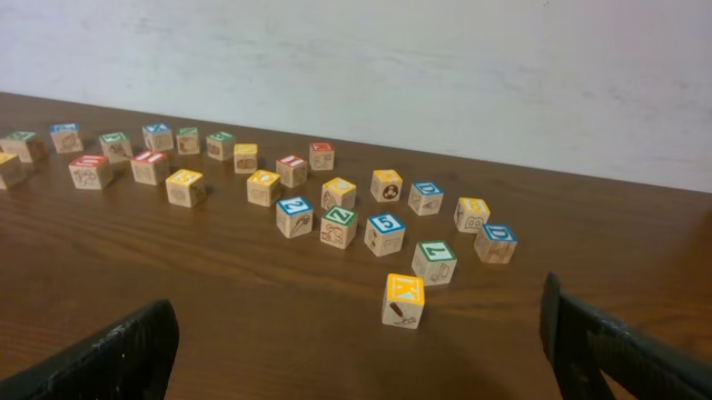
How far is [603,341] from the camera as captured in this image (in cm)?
7.1

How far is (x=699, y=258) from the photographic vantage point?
0.430 metres

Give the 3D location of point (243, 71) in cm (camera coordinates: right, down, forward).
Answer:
(-17.7, -20.6, 58.3)

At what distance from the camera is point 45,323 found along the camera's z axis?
26.8cm

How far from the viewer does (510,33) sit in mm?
515

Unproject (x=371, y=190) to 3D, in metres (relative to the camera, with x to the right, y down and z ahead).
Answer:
(0.024, -0.010, 0.478)

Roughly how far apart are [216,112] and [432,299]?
49.0 cm

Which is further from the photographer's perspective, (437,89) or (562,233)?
(437,89)

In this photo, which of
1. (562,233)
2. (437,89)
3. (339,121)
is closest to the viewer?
(562,233)

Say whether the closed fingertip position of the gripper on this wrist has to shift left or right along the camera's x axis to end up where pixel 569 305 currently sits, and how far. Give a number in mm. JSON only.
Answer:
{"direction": "right", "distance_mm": 50}

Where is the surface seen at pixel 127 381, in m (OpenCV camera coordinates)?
(-0.046, 0.037, 0.072)

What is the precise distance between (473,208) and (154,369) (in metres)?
0.383

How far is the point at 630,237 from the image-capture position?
1.484ft

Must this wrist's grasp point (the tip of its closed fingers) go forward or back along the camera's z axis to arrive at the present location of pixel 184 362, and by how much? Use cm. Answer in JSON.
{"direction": "forward", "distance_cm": 15.8}

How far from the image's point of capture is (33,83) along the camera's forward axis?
63.5 cm

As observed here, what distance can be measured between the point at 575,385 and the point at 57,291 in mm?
364

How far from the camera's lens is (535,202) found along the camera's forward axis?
50.3 centimetres

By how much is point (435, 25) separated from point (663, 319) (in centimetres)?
44.3

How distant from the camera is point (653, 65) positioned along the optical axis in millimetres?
517

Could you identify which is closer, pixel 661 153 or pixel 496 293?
pixel 496 293

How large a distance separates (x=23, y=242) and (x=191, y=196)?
0.153m

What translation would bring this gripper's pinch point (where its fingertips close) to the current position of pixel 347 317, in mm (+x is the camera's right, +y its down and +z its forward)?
(-4, 64, 206)

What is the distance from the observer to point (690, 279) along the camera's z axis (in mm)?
392

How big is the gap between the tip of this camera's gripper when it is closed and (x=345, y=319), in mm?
215

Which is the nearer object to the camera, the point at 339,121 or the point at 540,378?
the point at 540,378

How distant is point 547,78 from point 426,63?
0.184 meters

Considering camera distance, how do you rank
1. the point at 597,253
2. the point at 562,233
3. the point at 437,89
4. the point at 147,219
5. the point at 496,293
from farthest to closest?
the point at 437,89 → the point at 562,233 → the point at 597,253 → the point at 147,219 → the point at 496,293
